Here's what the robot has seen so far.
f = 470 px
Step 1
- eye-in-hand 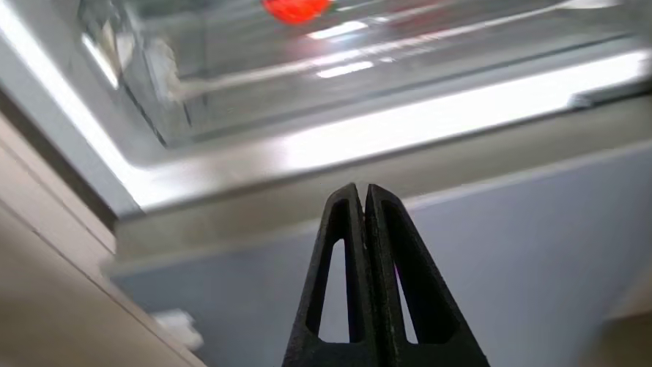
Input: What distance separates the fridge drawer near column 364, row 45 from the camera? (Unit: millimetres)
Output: Roughly 435 mm.
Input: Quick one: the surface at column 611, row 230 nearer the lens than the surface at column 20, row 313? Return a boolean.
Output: True
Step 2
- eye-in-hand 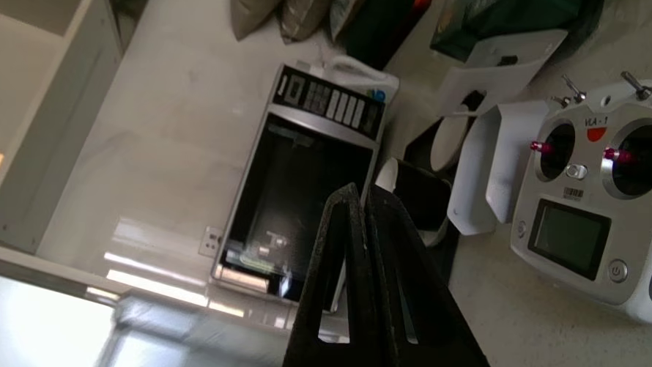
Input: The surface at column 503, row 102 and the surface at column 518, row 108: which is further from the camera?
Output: Farther: the surface at column 503, row 102
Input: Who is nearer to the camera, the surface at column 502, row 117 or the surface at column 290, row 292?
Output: I'd say the surface at column 502, row 117.
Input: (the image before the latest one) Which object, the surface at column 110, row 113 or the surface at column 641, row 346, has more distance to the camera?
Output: Probably the surface at column 641, row 346.
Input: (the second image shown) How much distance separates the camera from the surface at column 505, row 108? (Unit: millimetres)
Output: 524 mm, roughly.
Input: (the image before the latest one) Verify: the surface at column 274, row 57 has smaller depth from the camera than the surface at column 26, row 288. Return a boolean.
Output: True
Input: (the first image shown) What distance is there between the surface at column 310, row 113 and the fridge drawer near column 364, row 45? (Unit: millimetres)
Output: 79 mm
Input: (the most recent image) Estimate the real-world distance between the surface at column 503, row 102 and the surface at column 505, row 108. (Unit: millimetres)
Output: Around 75 mm.
